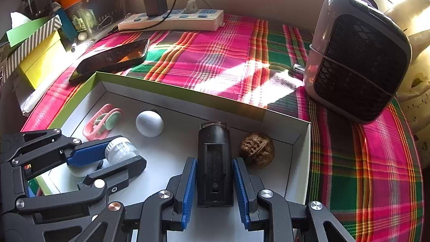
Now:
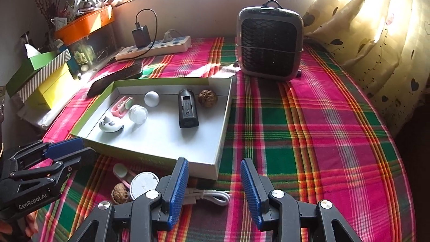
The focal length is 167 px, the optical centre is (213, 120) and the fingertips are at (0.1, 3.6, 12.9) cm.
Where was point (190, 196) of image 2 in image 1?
out of view
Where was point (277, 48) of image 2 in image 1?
[372, 78]
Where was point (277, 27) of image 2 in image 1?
[383, 49]
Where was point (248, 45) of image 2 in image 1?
[335, 57]
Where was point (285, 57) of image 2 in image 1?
[376, 95]
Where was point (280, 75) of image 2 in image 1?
[359, 117]
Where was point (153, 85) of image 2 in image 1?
[157, 92]
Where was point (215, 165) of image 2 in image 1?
out of view
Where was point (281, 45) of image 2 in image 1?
[378, 76]
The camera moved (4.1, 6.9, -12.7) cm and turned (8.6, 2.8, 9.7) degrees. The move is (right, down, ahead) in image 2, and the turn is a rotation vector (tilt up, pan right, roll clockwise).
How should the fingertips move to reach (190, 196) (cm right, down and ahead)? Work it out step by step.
Match in image 1: out of view, so can't triangulate
Estimated depth ≈ 15.4 cm
Right of the camera ≈ -2.3 cm
Down from the camera ≈ 7.6 cm
From the fingertips = (right, down, depth) − fingertips = (-2.3, 7.6, 15.4) − (0.1, 3.6, 12.9) = (-2.4, 4.0, 2.5) cm
If I closed now, would that point be between the fingertips? no
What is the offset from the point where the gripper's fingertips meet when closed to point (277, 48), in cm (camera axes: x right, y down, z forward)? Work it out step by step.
Match in image 1: (372, 78)
Lens distortion: too large to triangulate
Estimated depth ≈ 24.2 cm
Right of the camera ≈ 10.5 cm
Down from the camera ≈ -11.9 cm
From the fingertips = (right, down, depth) − fingertips = (10.5, -11.9, 24.2) − (0.1, 3.6, 12.9) = (10.4, -15.5, 11.3) cm
If I closed now, would that point be between the fingertips? no
